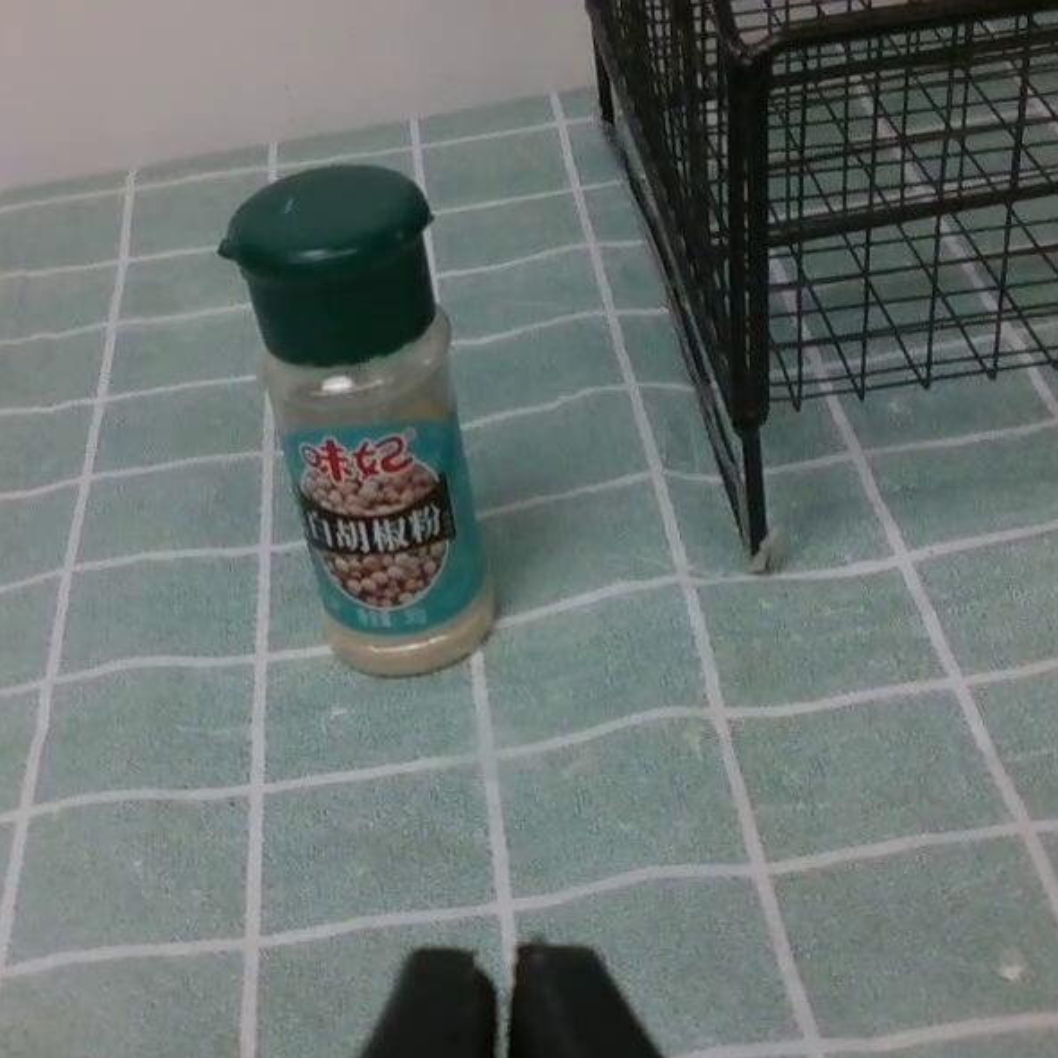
Q1. For my lab report, what is the width of the jar at pixel (368, 418)? Measure in millimetres.
A1. 34

Q2. How far does the jar at pixel (368, 418) lie from the point of view of this shot? Measure in millimetres.
A2. 303

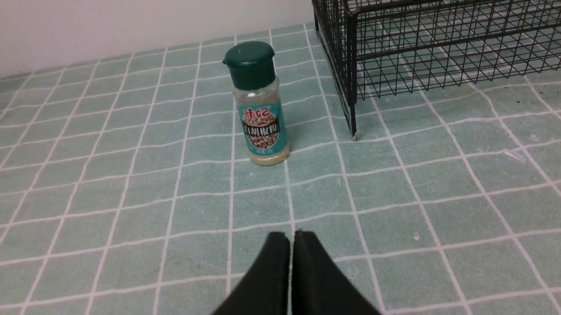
Q3. For my lab report, what is the width of the shaker jar at pixel (260, 105)? Measure in millimetres.
A3. 34

Q4. How far does the shaker jar at pixel (260, 105) lie from the point of view of this shot? Measure in millimetres.
A4. 304

